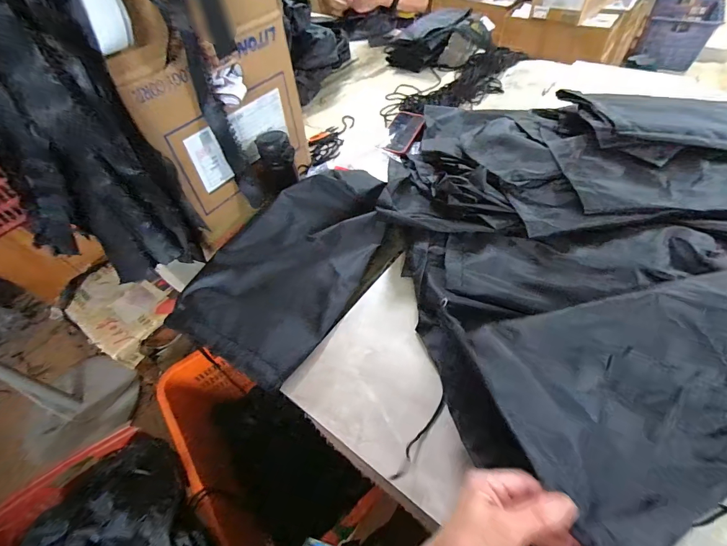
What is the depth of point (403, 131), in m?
0.882
